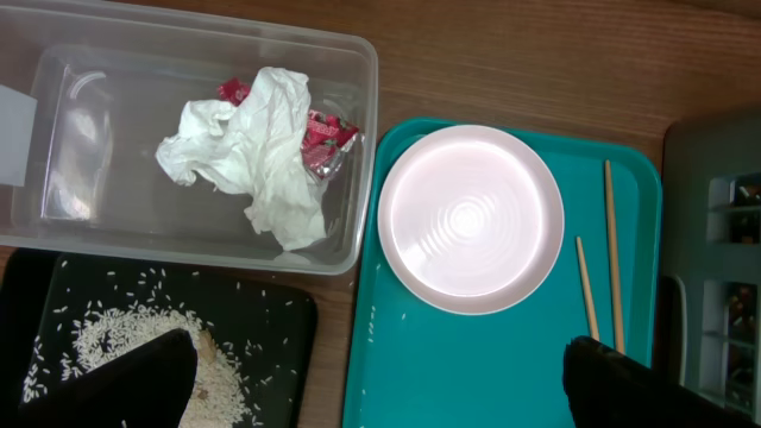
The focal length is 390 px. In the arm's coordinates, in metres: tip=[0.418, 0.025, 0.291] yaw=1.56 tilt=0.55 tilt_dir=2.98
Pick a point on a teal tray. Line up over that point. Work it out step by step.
Teal tray: at (450, 370)
Spot straight below the gripper: (353, 273)
Gap right in the image ≈ 0.098 m
Gap up in the image ≈ -0.097 m
Image right, in the arm's axes = (cos(yaw), sin(yaw)) = (cos(1.56), sin(1.56)) = (0.011, 1.000)
Image up, in the arm's axes = (-sin(yaw), cos(yaw)) = (-1.000, 0.011)
Move = gap right × image right + gap up × image up = 0.098 × (0.011, 1.000) + (-0.097) × (-1.000, 0.011) = (0.098, 0.097) m
Target = tip + move = (0.418, 0.025) + (0.098, 0.097) = (0.516, 0.122) m
Distance to move = √(0.098² + 0.097²) = 0.138 m
Lined up to begin with (within 0.02 m)? 0.138 ≥ 0.02, so no
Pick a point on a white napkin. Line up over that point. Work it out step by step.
White napkin: at (236, 144)
Spot straight below the gripper: (353, 273)
Gap right in the image ≈ -0.107 m
Gap up in the image ≈ 0.117 m
Image right, in the arm's axes = (cos(yaw), sin(yaw)) = (cos(1.56), sin(1.56)) = (0.011, 1.000)
Image up, in the arm's axes = (-sin(yaw), cos(yaw)) = (-1.000, 0.011)
Move = gap right × image right + gap up × image up = -0.107 × (0.011, 1.000) + 0.117 × (-1.000, 0.011) = (-0.118, -0.106) m
Target = tip + move = (0.418, 0.025) + (-0.118, -0.106) = (0.300, -0.081) m
Distance to move = √((-0.118)² + (-0.106)²) = 0.159 m
Lined up to begin with (within 0.02 m)? 0.159 ≥ 0.02, so no
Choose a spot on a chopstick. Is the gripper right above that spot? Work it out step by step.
Chopstick: at (579, 247)
Spot straight below the gripper: (353, 273)
Gap right in the image ≈ 0.237 m
Gap up in the image ≈ 0.027 m
Image right, in the arm's axes = (cos(yaw), sin(yaw)) = (cos(1.56), sin(1.56)) = (0.011, 1.000)
Image up, in the arm's axes = (-sin(yaw), cos(yaw)) = (-1.000, 0.011)
Move = gap right × image right + gap up × image up = 0.237 × (0.011, 1.000) + 0.027 × (-1.000, 0.011) = (-0.024, 0.237) m
Target = tip + move = (0.418, 0.025) + (-0.024, 0.237) = (0.394, 0.262) m
Distance to move = √((-0.024)² + 0.237²) = 0.238 m
Lined up (within 0.02 m)? 0.238 ≥ 0.02, so no
